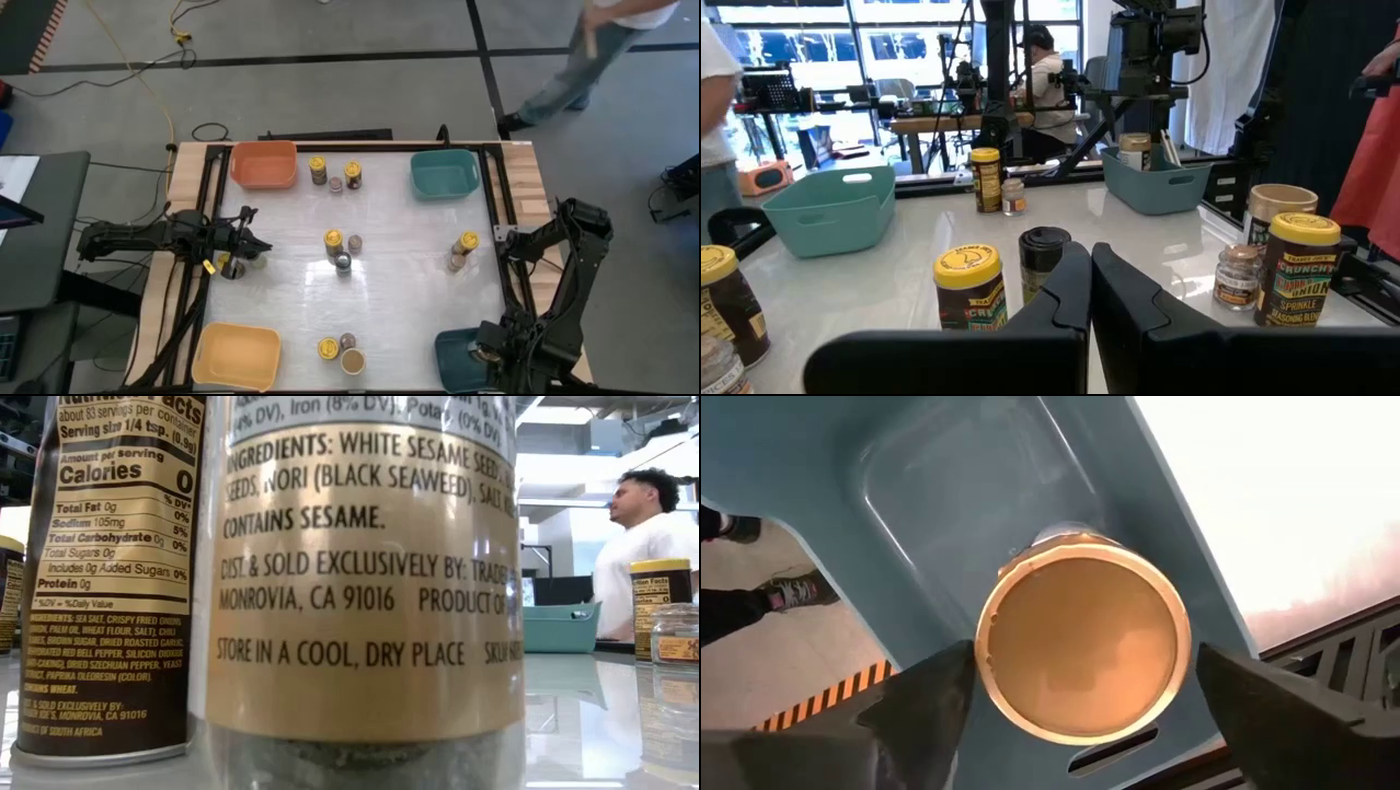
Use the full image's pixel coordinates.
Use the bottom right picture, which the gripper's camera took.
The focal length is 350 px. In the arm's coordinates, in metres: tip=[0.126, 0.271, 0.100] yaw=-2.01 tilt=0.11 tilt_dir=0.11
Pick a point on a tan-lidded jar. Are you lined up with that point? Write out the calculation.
Tan-lidded jar: at (1080, 647)
Going straight down, the gripper lands at: (1090, 654)
Error right in the picture ~ -0.003 m
Error up in the picture ~ 0.005 m
Picture right, in the arm's axes = (cos(yaw), sin(yaw)) = (cos(-2.01), sin(-2.01)) = (-0.425, -0.905)
Picture up, in the arm's axes = (-sin(yaw), cos(yaw)) = (0.905, -0.425)
Move = error right * picture right + error up * picture up = -0.003 * (-0.425, -0.905) + 0.005 * (0.905, -0.425) = (0.006, 0.001) m
Goal = tip + move = (0.126, 0.271) + (0.006, 0.001) = (0.132, 0.272) m
Length of the move = sqrt(0.006**2 + 0.001**2) = 0.006 m
Lined up (within 0.02 m)? 0.006 < 0.02, so yes
